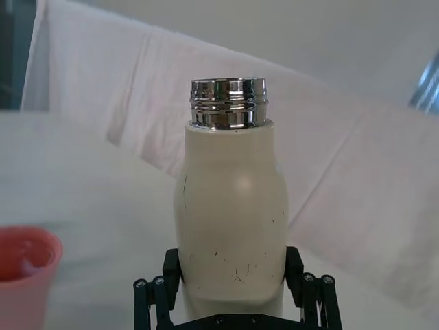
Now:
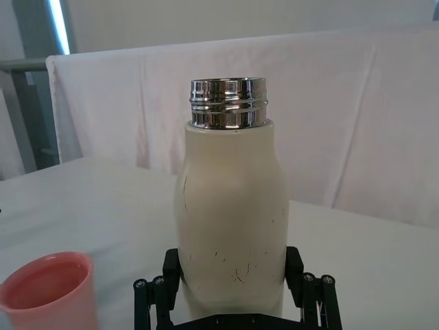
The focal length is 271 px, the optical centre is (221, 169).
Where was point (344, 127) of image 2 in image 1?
[317, 168]
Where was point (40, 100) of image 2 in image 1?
[15, 32]
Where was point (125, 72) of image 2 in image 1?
[123, 41]
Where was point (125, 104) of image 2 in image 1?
[113, 73]
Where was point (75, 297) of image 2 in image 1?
[39, 279]
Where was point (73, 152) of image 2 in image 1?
[38, 102]
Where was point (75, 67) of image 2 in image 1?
[69, 15]
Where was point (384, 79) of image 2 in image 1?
[363, 138]
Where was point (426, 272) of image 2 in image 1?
[349, 315]
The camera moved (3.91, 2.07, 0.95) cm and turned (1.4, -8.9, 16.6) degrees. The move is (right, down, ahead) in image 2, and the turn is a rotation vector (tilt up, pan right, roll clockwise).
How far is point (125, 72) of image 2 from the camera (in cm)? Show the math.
Match in image 1: (123, 41)
Lens distortion: small
Corrected for the turn = (123, 41) rotated by (-1.4, 8.9, -16.6) degrees = (140, 81)
Disparity in x = 140 - 125 = 15 px
Pixels from centre = 140 - 221 = -81 px
Depth = (focal length * move right - pixels from centre * move ahead) / disparity = (271 * 3.91 - (-81) * 0.95) / 15 = (1059.61 - (-76.95)) / 15 = 1136.56 / 15 = 75.8 cm
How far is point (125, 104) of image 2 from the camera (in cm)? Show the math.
Match in image 1: (113, 73)
Lens distortion: small
Corrected for the turn = (113, 73) rotated by (-1.4, 8.9, -16.6) degrees = (139, 112)
Disparity in x = 139 - 125 = 14 px
Pixels from centre = 139 - 221 = -82 px
Depth = (focal length * move right - pixels from centre * move ahead) / disparity = (271 * 3.91 - (-82) * 0.95) / 14 = (1059.61 - (-77.9)) / 14 = 1137.51 / 14 = 81.3 cm
